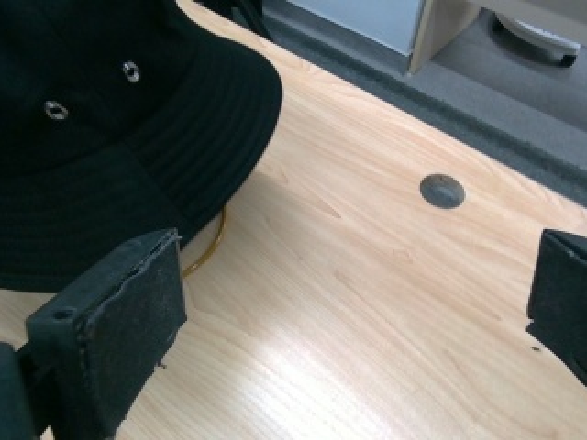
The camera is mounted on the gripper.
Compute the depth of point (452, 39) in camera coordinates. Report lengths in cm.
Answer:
171.7
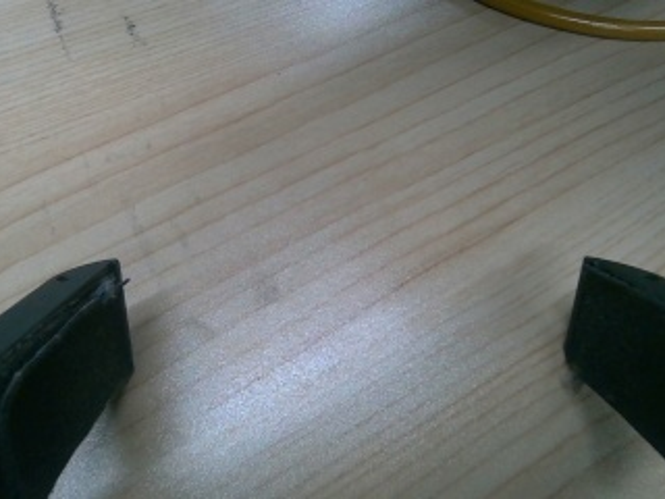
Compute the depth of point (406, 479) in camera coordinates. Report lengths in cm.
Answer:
9.9
